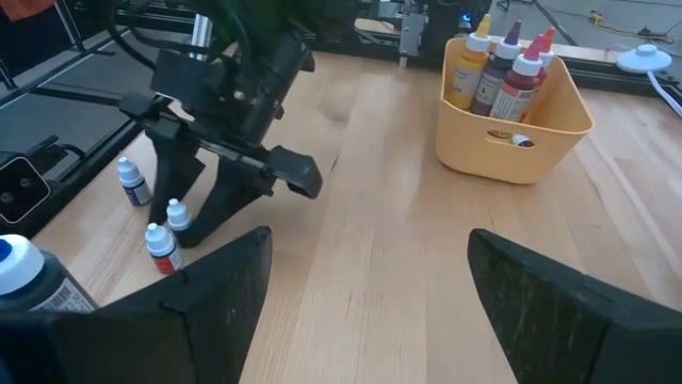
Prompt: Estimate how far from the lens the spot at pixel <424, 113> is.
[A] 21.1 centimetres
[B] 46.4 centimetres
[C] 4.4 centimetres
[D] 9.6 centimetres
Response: B

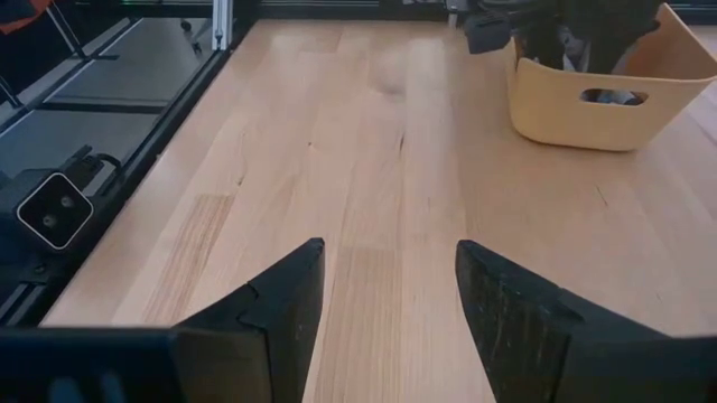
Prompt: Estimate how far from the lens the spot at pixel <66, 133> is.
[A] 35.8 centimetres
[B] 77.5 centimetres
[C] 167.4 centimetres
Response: C

